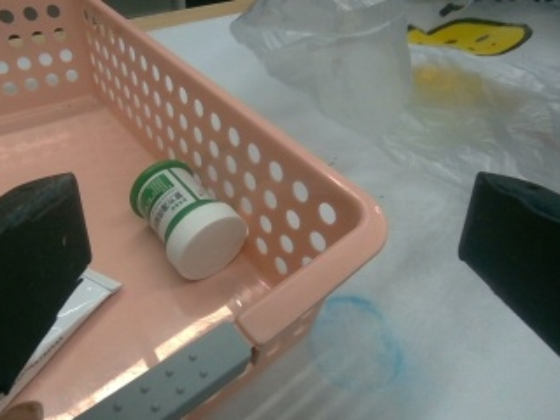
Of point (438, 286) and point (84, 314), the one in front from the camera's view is point (84, 314).
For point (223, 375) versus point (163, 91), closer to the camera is point (223, 375).
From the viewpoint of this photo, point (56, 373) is fifteen centimetres away.
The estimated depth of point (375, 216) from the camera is thirteen centimetres.
